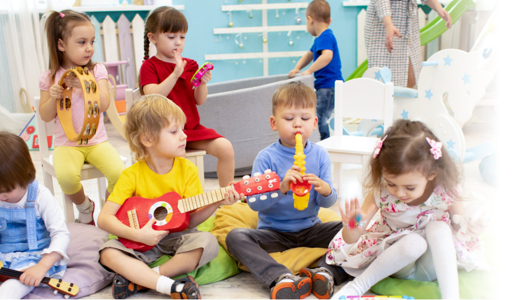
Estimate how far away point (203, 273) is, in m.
1.56
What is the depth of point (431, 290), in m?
1.39
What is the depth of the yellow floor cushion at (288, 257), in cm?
178.5
